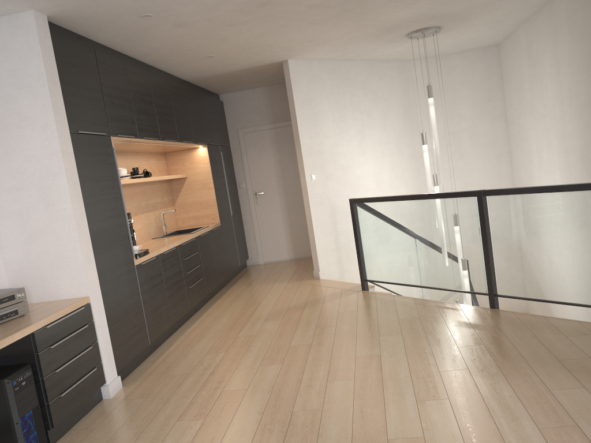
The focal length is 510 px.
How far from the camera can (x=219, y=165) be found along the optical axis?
7214mm

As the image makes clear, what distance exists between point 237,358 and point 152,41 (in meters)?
2.83

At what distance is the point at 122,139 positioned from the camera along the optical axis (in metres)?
4.39

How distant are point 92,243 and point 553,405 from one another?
3.10 m

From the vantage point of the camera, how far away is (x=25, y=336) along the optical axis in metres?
2.97

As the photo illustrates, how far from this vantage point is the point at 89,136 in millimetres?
3866

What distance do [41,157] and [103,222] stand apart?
65 cm

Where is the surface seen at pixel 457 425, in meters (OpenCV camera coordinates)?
(0.82, 1.04, 2.60)

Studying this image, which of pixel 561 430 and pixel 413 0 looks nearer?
pixel 561 430

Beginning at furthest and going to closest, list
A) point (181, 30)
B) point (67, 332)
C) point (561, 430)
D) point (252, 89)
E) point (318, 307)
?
point (252, 89)
point (318, 307)
point (181, 30)
point (67, 332)
point (561, 430)

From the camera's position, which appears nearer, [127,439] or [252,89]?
[127,439]

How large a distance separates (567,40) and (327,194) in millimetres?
3040

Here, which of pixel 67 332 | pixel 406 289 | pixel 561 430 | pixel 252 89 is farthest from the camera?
pixel 252 89

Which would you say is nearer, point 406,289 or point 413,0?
point 413,0

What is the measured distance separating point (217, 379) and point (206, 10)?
9.07 feet

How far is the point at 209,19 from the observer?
164 inches

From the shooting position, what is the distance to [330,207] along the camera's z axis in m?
6.50

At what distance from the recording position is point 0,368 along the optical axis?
297 centimetres

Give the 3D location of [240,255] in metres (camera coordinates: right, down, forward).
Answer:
(-0.82, 0.50, 7.65)

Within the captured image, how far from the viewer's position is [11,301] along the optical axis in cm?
318

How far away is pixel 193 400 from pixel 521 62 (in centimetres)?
560

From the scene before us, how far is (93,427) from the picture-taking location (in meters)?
3.21

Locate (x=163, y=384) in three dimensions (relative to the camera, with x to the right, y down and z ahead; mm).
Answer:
(-964, 1192, 3741)
